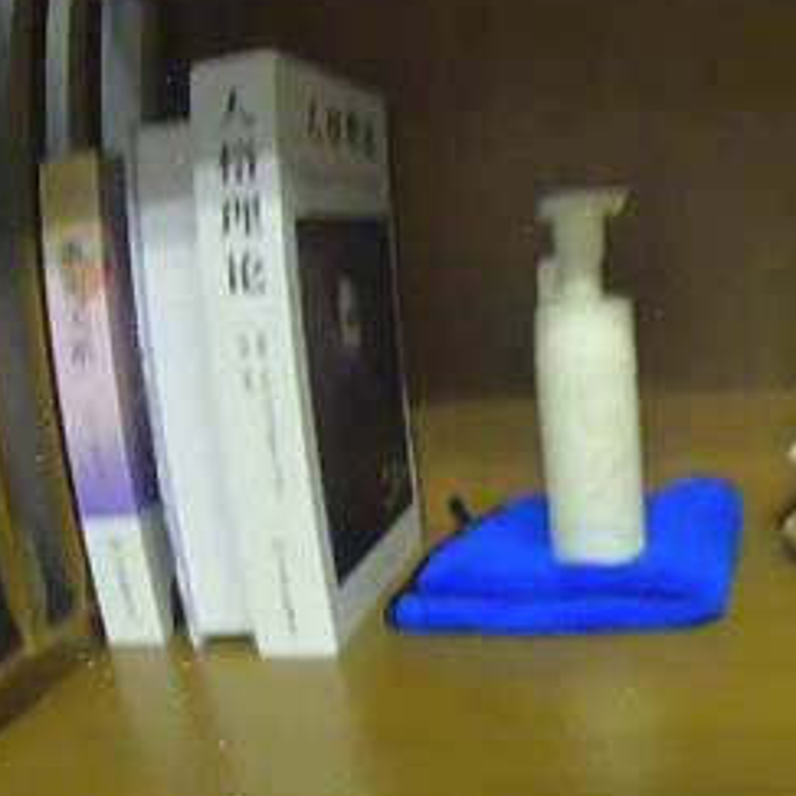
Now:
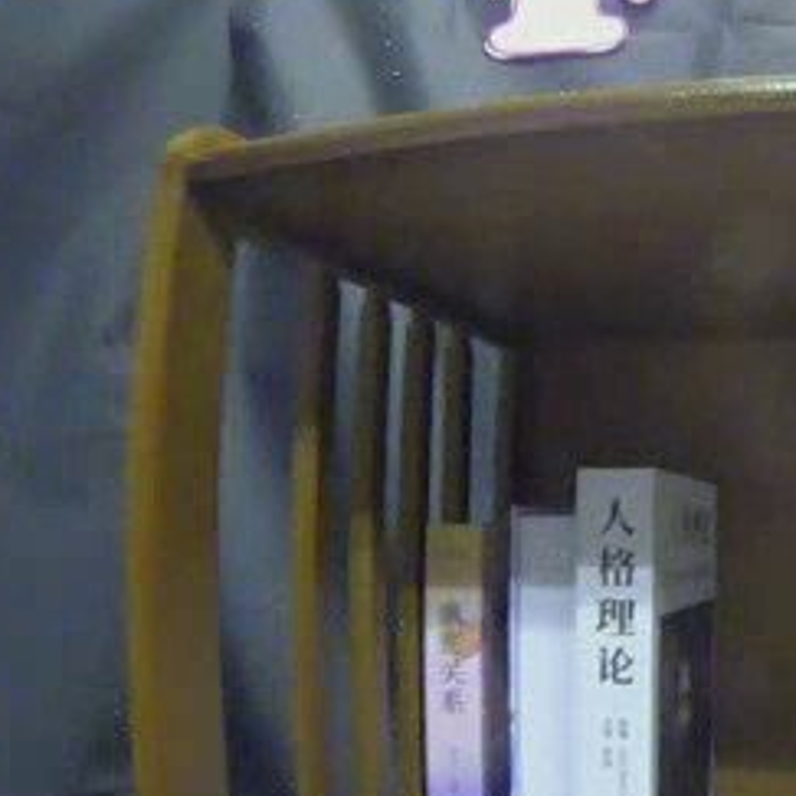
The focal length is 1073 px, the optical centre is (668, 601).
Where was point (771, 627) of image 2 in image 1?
[459, 255]
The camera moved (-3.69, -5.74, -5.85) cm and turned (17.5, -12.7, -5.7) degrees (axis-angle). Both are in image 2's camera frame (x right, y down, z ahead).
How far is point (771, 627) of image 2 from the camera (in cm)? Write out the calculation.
Same point in image 1: (459, 255)
Lens distortion: too large to triangulate
Depth ~ 63.1 cm
